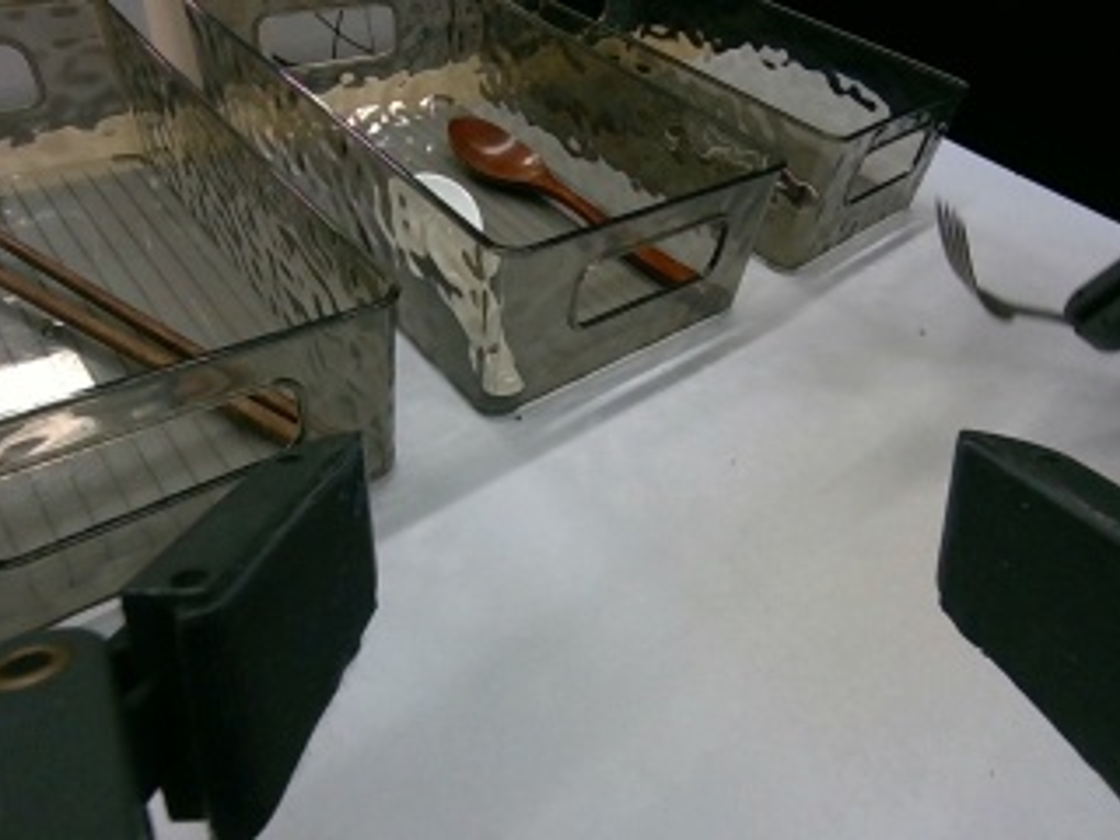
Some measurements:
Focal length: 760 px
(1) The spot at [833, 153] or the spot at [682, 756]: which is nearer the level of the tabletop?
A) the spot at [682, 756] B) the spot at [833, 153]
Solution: A
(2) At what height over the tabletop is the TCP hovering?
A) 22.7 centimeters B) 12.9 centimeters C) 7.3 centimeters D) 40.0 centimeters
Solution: B
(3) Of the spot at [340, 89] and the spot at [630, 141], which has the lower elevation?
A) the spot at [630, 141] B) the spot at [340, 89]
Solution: B
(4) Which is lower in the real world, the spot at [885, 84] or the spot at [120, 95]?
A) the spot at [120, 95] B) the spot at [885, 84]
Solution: A
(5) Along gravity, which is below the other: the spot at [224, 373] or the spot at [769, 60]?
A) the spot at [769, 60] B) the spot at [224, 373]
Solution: A
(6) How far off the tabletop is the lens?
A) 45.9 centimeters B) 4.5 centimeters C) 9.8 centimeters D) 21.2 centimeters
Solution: D
